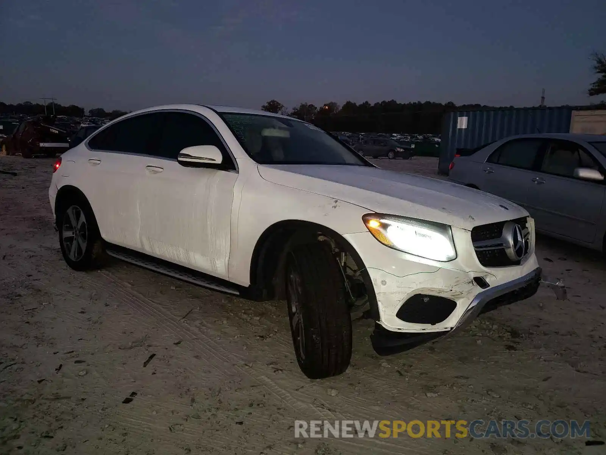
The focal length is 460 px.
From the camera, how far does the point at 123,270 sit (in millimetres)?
4719

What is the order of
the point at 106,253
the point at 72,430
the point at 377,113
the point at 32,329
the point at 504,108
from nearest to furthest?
the point at 72,430 < the point at 32,329 < the point at 106,253 < the point at 504,108 < the point at 377,113

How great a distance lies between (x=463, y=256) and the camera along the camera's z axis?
2420 mm

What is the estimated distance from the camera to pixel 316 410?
97.3 inches

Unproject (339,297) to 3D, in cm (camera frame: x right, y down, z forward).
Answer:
(20, 38, 254)

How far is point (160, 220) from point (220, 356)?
3.84 ft

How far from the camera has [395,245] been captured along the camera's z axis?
2379 mm

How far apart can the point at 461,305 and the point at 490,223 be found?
52 centimetres

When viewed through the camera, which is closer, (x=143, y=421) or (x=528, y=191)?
(x=143, y=421)

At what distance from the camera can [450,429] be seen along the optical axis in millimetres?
2340

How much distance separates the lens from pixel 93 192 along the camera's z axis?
4.17 m

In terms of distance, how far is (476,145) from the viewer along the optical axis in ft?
55.7

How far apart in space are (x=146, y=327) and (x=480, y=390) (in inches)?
90.5

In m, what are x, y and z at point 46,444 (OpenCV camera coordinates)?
(-1.18, 1.00, 2.14)

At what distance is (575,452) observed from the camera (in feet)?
7.09

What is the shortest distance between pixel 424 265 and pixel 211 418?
133 cm

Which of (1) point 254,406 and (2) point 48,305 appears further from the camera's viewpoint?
(2) point 48,305

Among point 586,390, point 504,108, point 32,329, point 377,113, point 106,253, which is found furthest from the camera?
point 377,113

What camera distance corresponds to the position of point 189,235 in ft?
10.9

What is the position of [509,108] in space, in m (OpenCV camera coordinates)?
(7.57, -4.37, 17.05)

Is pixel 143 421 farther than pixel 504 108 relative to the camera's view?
No

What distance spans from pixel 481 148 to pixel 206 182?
534cm

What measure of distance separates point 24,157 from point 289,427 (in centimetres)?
1975
